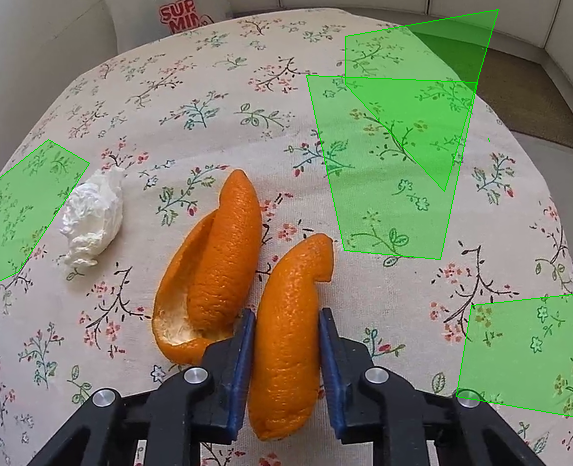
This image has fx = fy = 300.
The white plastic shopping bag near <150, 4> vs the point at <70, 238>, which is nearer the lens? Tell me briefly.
The point at <70, 238>, it seems.
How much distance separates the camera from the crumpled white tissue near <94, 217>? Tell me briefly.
163 millimeters.
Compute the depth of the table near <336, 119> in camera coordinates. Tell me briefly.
Roughly 198 millimeters.
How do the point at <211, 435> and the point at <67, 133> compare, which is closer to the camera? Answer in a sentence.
Pretty sure it's the point at <211, 435>.
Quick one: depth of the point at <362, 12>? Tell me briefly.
Around 663 millimeters.
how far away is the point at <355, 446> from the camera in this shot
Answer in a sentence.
I'd say 110 millimeters.
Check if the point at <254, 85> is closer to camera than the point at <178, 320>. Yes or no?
no
